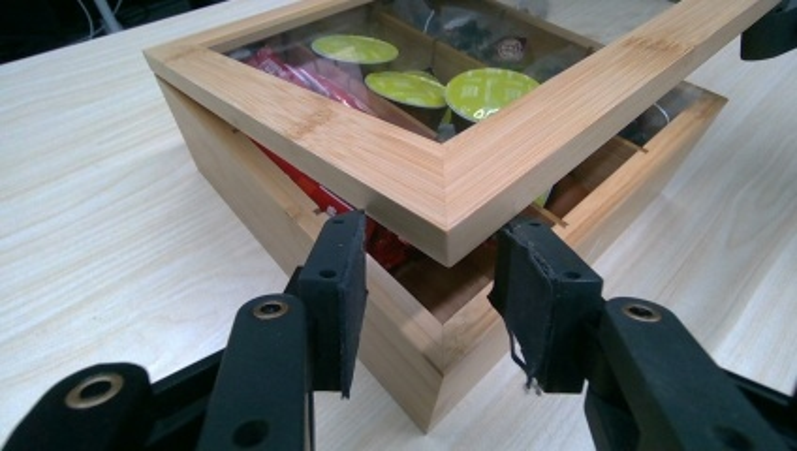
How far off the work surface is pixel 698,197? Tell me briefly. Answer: Relative to the work surface, the height of pixel 698,197 is 0.000 m.
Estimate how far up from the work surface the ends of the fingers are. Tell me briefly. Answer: The fingertips are 0.105 m off the work surface.
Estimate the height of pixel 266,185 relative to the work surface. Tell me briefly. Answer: Pixel 266,185 is 0.074 m above the work surface.
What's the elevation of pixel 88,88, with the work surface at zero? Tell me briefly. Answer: Relative to the work surface, the height of pixel 88,88 is 0.000 m.
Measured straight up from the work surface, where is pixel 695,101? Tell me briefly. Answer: Pixel 695,101 is 0.073 m above the work surface.
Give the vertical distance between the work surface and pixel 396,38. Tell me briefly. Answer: Measured up from the work surface, pixel 396,38 is at 0.067 m.
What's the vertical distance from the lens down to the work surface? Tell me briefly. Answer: The camera is 0.197 m above the work surface.
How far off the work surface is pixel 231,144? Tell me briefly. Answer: Pixel 231,144 is 0.074 m above the work surface.
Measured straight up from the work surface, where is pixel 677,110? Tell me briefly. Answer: Measured up from the work surface, pixel 677,110 is at 0.072 m.
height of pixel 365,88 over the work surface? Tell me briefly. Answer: Relative to the work surface, the height of pixel 365,88 is 0.075 m.
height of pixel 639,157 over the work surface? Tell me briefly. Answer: Measured up from the work surface, pixel 639,157 is at 0.074 m.
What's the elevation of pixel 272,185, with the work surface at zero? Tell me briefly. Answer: Pixel 272,185 is 0.074 m above the work surface.
